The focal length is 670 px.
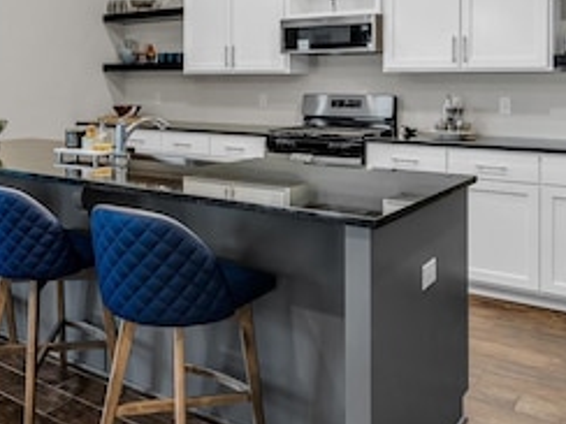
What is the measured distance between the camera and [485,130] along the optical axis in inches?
185

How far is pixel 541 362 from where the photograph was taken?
11.2 feet

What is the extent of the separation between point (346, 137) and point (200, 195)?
261 centimetres

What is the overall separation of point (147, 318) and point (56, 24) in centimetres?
438

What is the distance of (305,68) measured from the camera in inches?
208

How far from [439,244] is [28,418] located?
161cm

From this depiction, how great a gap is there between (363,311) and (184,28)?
14.4 feet

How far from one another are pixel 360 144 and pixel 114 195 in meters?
2.19

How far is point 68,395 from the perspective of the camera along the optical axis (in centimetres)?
286

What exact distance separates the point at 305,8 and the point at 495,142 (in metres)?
1.80

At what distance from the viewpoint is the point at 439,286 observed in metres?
2.43

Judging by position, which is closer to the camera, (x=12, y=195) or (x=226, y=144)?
(x=12, y=195)

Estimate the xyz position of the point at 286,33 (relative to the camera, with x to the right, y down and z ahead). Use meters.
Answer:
(0.02, -1.36, 4.95)

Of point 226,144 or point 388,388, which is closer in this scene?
point 388,388

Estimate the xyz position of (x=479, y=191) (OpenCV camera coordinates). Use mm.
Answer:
(1150, -154, 4181)

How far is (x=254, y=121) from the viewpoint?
575 centimetres

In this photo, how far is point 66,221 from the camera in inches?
121

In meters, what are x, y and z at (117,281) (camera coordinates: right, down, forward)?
(-0.52, 0.21, 2.10)

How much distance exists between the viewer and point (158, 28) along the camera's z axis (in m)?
6.19

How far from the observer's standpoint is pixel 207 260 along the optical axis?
1.99 m
